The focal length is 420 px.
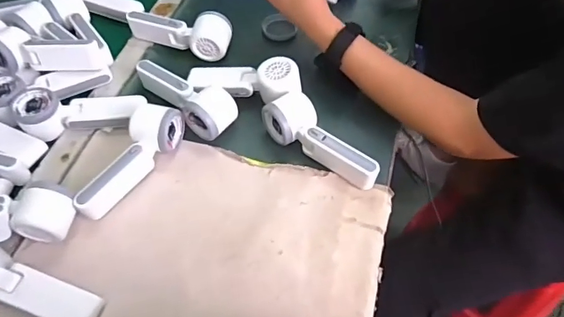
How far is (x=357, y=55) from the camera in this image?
1.831 feet

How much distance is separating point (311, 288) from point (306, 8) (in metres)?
0.353

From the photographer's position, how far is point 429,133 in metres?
0.550

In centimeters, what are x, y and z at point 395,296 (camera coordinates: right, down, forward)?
(19.1, 23.2, 71.3)

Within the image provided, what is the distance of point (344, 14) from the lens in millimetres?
750

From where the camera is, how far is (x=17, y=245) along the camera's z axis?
0.497 m

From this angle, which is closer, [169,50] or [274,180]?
[274,180]

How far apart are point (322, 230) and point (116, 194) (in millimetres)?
257

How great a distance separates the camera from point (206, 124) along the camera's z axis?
0.550m

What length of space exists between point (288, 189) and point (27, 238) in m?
0.310

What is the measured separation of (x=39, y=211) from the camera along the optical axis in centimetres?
47.7

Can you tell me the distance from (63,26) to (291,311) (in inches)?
22.45

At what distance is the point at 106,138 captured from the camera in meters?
0.588

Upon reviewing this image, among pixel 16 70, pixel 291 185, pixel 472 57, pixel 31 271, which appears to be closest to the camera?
pixel 31 271

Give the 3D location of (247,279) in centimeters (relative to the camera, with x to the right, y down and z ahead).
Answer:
(-3.8, 13.5, 47.4)

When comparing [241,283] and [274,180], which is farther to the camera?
[274,180]

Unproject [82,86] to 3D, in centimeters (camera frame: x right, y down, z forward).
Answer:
(-29.2, -10.5, 61.8)

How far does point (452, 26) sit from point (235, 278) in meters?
0.531

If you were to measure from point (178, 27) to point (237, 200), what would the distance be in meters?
0.303

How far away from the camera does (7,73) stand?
63.3cm

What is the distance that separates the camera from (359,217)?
1.694 ft

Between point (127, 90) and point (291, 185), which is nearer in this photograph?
point (291, 185)

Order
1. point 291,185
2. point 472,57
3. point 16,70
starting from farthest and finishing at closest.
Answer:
point 472,57 → point 16,70 → point 291,185
